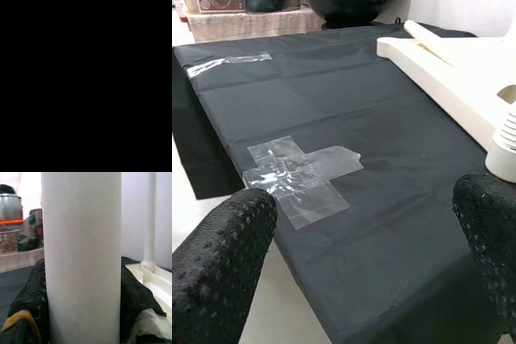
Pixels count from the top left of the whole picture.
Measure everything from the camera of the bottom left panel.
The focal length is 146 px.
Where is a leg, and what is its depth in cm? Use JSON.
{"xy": [82, 243], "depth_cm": 5.4}
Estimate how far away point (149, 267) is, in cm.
51.2
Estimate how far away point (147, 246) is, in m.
0.519
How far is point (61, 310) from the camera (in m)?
0.058
